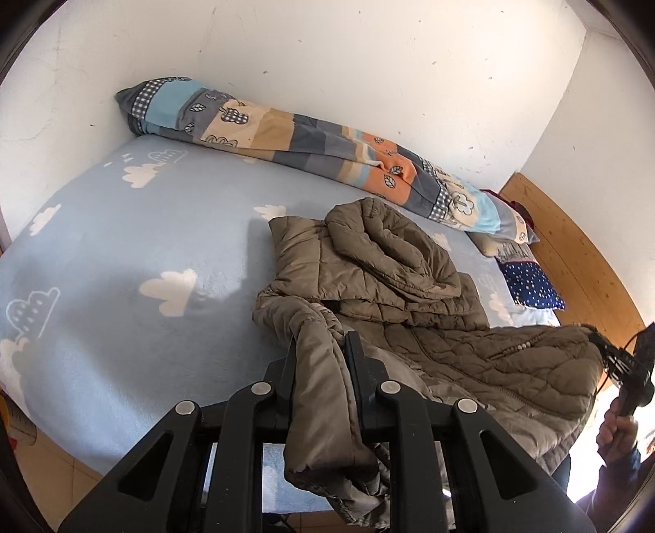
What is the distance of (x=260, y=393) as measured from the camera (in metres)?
0.074

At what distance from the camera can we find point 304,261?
13.79 inches

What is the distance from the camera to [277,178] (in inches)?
27.01

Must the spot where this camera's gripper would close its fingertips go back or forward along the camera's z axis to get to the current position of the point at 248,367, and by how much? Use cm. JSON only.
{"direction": "forward", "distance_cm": 17.1}

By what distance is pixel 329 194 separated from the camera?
0.731m

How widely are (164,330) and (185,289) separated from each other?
0.077 metres

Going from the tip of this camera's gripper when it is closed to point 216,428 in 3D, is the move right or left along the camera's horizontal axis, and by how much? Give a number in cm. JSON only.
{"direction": "left", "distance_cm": 3.3}

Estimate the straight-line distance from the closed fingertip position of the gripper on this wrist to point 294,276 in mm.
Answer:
206

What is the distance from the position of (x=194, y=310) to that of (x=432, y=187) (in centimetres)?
87.4

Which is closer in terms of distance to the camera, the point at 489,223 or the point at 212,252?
the point at 212,252

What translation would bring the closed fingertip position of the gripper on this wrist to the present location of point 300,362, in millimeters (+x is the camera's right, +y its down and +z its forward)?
(-9, -1, -38)

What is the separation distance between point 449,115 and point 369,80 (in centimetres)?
46.2

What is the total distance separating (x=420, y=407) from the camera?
2.55 inches

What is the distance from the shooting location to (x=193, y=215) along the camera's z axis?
454 mm

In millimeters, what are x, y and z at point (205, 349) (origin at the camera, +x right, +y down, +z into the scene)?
(-155, 99, 295)

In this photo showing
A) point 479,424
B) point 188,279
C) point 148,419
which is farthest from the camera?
point 188,279

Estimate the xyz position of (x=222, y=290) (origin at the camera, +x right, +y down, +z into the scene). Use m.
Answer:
(-0.157, 0.027, 0.366)

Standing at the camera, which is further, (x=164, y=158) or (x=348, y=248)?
(x=164, y=158)

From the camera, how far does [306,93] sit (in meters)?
0.960

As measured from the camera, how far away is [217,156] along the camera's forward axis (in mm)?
665

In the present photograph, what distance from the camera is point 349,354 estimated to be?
10.0cm

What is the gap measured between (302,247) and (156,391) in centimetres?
28.4

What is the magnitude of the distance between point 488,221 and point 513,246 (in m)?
0.261

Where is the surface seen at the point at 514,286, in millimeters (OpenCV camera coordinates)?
(770, 52, 809)

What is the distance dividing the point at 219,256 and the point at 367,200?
31.3cm

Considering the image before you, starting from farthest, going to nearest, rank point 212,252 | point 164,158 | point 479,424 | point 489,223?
point 489,223
point 164,158
point 212,252
point 479,424

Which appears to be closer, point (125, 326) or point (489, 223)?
point (125, 326)
